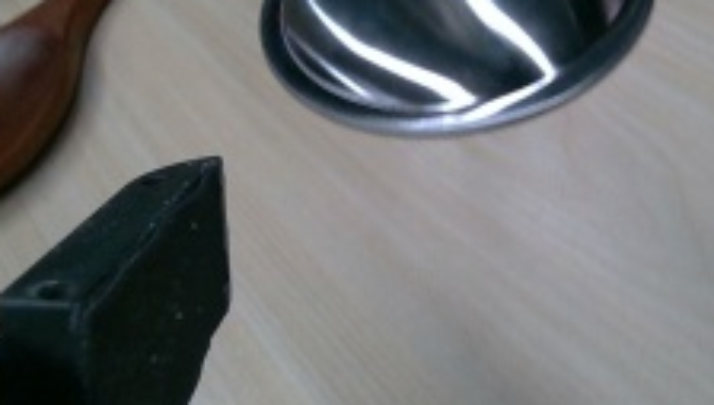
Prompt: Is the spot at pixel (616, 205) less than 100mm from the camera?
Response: No.

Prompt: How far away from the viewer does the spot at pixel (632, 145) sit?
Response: 199mm.

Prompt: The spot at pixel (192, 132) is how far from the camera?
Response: 246mm.

